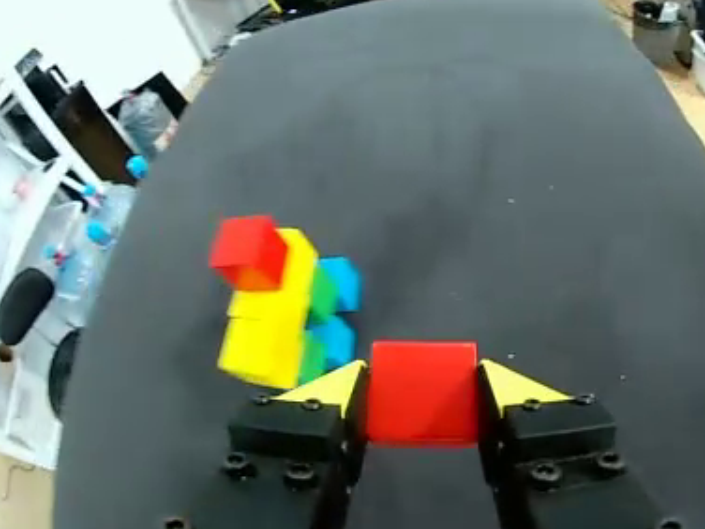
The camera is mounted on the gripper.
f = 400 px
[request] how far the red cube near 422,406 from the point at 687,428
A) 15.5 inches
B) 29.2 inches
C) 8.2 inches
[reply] C)
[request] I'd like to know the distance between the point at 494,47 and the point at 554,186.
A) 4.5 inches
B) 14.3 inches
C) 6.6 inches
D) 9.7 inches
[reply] D)
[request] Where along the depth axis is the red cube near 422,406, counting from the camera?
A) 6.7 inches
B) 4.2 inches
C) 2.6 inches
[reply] B)
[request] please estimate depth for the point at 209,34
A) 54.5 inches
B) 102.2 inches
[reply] B)
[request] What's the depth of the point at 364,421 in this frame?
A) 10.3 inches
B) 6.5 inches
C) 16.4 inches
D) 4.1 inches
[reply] D)
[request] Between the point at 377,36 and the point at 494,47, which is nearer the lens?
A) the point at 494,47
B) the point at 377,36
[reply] A)
